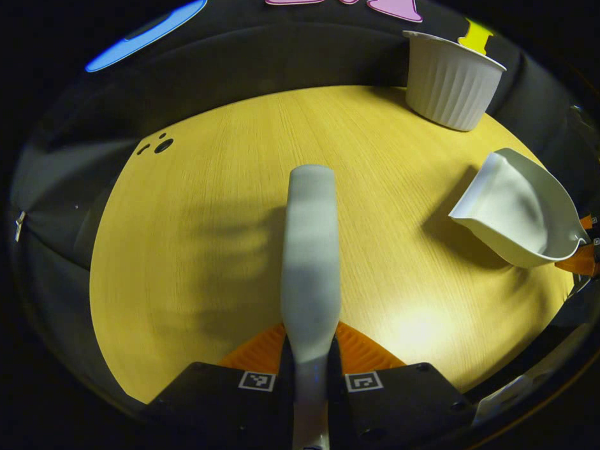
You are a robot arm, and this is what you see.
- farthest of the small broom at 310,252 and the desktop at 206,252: the desktop
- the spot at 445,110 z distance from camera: 0.244 m
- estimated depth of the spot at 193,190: 0.253 m
